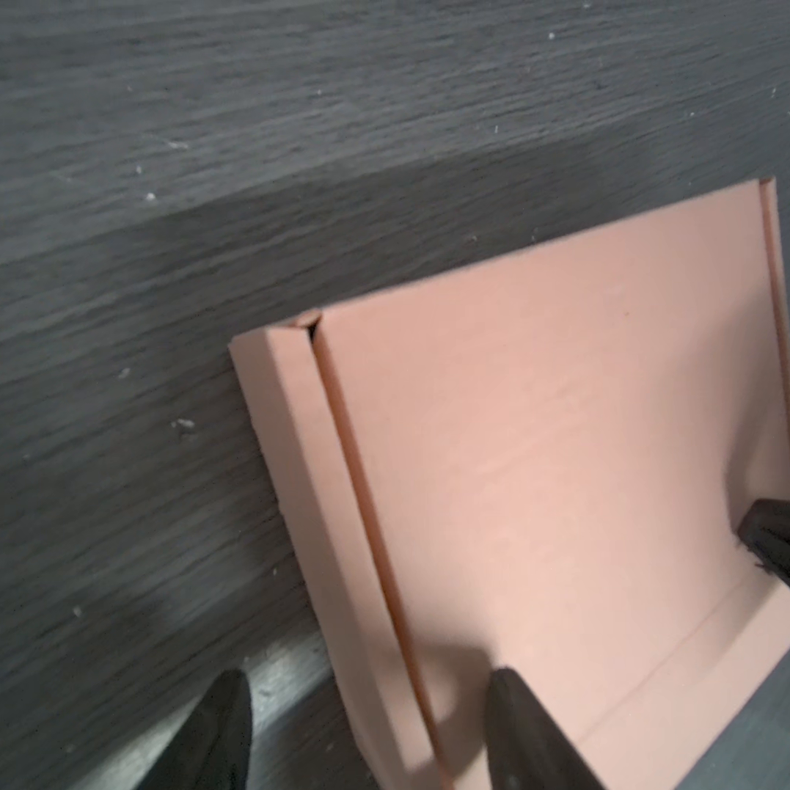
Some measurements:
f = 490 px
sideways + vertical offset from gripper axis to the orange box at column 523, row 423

You'd move 32mm right and 44mm up.

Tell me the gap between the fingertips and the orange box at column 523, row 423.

It's 60mm.

